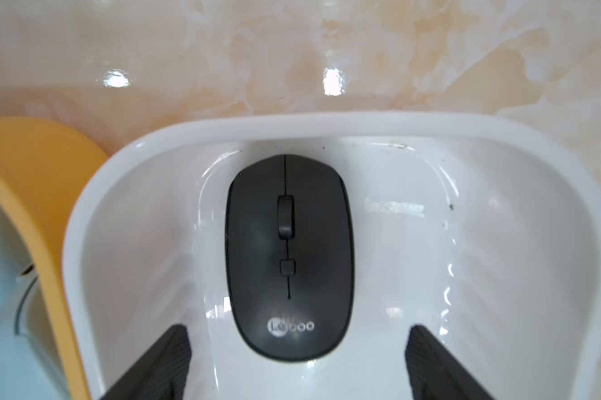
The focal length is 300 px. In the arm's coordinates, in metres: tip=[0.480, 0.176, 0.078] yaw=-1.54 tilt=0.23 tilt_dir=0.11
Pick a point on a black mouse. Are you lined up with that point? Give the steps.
Black mouse: pixel (288, 256)
Going straight down, the gripper lands at: (301, 284)
Error right in the picture: about -0.006 m
Error up in the picture: about 0.011 m
Picture right, in the arm's axes = (cos(yaw), sin(yaw)) = (cos(-1.54), sin(-1.54)) = (0.031, -1.000)
Picture up, in the arm's axes = (-sin(yaw), cos(yaw)) = (1.000, 0.031)
Move = error right * picture right + error up * picture up = -0.006 * (0.031, -1.000) + 0.011 * (1.000, 0.031) = (0.011, 0.006) m
Goal = tip + move = (0.480, 0.176) + (0.011, 0.006) = (0.491, 0.182) m
Length of the move = sqrt(0.011^2 + 0.006^2) = 0.013 m
Lined up (within 0.02 m)? 0.013 < 0.02, so yes
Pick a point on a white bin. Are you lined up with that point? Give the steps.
White bin: pixel (342, 124)
Going straight down, the gripper lands at: (301, 284)
Error right in the picture: about 0.009 m
Error up in the picture: about 0.066 m
Picture right, in the arm's axes = (cos(yaw), sin(yaw)) = (cos(-1.54), sin(-1.54)) = (0.031, -1.000)
Picture up, in the arm's axes = (-sin(yaw), cos(yaw)) = (1.000, 0.031)
Move = error right * picture right + error up * picture up = 0.009 * (0.031, -1.000) + 0.066 * (1.000, 0.031) = (0.066, -0.007) m
Goal = tip + move = (0.480, 0.176) + (0.066, -0.007) = (0.546, 0.169) m
Length of the move = sqrt(0.066^2 + (-0.007)^2) = 0.066 m
Lined up (within 0.02 m)? 0.066 >= 0.02, so no
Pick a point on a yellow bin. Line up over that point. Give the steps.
Yellow bin: pixel (16, 158)
Going straight down, the gripper lands at: (301, 284)
Error right in the picture: about -0.091 m
Error up in the picture: about 0.053 m
Picture right, in the arm's axes = (cos(yaw), sin(yaw)) = (cos(-1.54), sin(-1.54)) = (0.031, -1.000)
Picture up, in the arm's axes = (-sin(yaw), cos(yaw)) = (1.000, 0.031)
Move = error right * picture right + error up * picture up = -0.091 * (0.031, -1.000) + 0.053 * (1.000, 0.031) = (0.050, 0.093) m
Goal = tip + move = (0.480, 0.176) + (0.050, 0.093) = (0.530, 0.269) m
Length of the move = sqrt(0.050^2 + 0.093^2) = 0.106 m
Lined up before the move (within 0.02 m)? 0.106 >= 0.02, so no
